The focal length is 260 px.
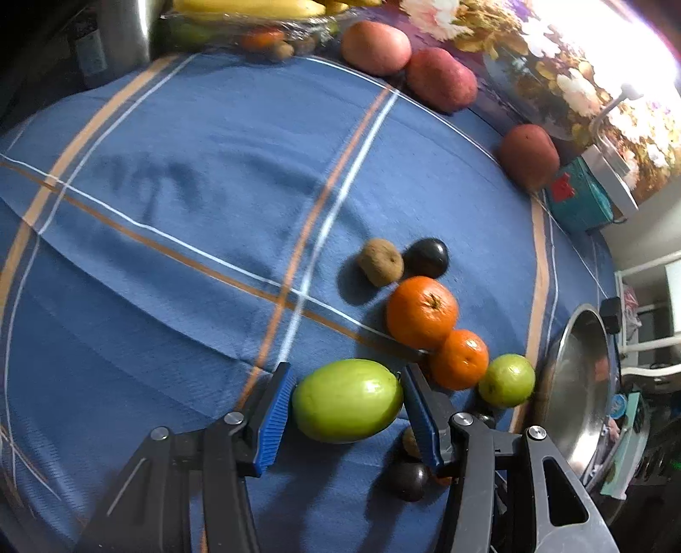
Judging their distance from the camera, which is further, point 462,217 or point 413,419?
point 462,217

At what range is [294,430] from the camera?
125mm

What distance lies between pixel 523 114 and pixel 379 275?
0.328 m

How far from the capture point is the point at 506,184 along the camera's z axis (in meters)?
0.224

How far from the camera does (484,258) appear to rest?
18.5 centimetres

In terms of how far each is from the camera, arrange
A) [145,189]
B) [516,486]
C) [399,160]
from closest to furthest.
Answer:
1. [516,486]
2. [145,189]
3. [399,160]

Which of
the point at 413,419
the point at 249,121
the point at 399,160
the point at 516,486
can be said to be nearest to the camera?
the point at 516,486

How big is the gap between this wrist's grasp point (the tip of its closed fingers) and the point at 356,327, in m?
0.025

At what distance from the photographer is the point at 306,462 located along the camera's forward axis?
0.123 m

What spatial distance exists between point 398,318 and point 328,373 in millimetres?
48

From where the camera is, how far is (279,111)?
0.155 meters

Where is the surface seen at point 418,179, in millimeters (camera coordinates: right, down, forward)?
(57, -93, 181)

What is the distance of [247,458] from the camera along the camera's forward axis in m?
0.063

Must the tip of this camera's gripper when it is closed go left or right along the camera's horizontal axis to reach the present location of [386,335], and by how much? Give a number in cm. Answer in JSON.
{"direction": "right", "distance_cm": 2.5}

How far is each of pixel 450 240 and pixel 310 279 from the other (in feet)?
0.352

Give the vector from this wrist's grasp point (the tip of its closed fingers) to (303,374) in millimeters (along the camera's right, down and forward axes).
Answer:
(-21, 5, 1)

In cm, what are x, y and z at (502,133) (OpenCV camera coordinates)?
(21.8, -23.0, 25.8)

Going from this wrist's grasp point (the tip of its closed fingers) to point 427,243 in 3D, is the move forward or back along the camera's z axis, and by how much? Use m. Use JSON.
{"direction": "forward", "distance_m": 0.022}

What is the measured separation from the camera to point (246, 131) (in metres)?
0.144

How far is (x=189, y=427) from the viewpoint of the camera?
0.350ft

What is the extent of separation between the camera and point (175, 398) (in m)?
0.108

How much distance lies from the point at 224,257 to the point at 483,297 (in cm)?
17.8

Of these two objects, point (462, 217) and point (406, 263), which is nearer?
point (406, 263)

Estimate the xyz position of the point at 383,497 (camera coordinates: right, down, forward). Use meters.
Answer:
(0.025, 0.127, 0.131)

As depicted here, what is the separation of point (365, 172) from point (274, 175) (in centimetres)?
6.4

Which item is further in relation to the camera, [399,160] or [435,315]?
[399,160]

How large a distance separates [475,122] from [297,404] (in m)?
0.353
